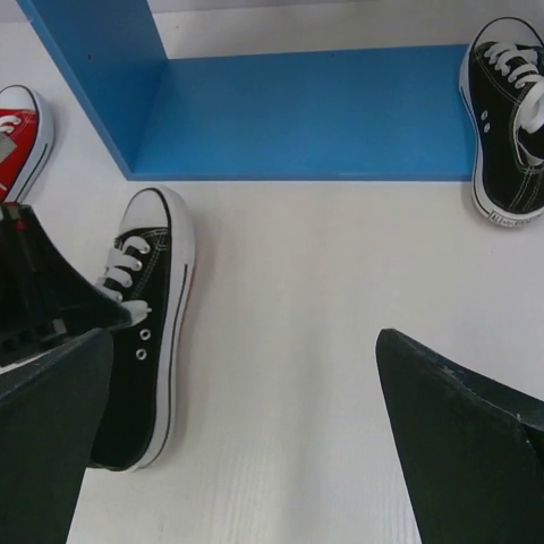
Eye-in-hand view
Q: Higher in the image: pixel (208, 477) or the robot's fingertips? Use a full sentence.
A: The robot's fingertips are higher in the image.
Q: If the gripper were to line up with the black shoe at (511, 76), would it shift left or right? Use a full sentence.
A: Measured against the claw, the black shoe at (511, 76) lies right.
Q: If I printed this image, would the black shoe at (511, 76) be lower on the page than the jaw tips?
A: No.
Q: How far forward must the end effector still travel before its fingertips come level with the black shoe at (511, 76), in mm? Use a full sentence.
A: The approach-axis offset between the TCP and the black shoe at (511, 76) is 318 mm.
